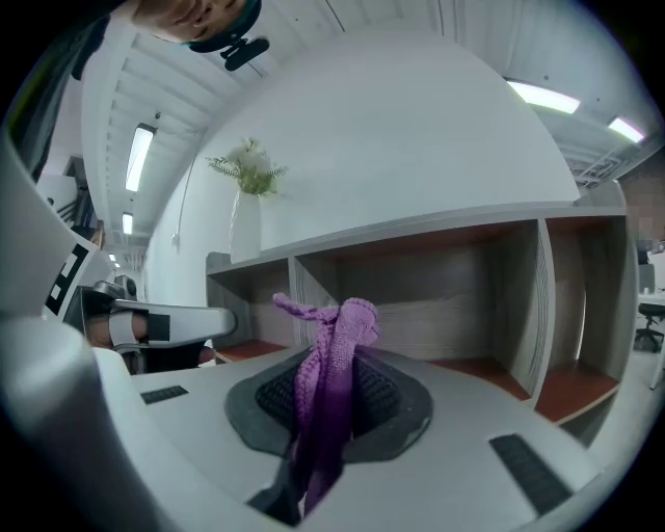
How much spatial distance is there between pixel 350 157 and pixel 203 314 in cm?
40.1

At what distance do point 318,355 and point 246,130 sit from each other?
953 mm

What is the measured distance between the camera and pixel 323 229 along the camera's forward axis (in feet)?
1.138

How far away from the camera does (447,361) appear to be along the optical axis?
217 mm

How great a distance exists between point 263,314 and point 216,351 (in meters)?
0.161

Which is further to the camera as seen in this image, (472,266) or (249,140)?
(249,140)

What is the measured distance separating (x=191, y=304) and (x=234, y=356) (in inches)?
26.24

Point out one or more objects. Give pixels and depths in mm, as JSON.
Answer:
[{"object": "cloth", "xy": [348, 322], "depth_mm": 100}, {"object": "shelf", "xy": [469, 280], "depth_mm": 219}]

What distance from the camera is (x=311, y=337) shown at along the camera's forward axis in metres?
0.217

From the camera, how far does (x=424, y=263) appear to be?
25.6 centimetres

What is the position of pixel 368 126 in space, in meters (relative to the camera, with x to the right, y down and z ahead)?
(0.086, -0.352, 0.313)

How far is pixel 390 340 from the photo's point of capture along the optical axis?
0.899 feet

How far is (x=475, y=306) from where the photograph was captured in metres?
0.211

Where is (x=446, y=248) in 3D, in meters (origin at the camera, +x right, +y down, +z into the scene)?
(0.195, -0.030, 0.239)

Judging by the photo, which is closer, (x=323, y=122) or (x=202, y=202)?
(x=323, y=122)

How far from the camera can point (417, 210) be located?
10.44 inches

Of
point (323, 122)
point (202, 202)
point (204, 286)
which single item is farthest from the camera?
point (202, 202)

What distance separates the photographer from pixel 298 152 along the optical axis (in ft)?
1.310
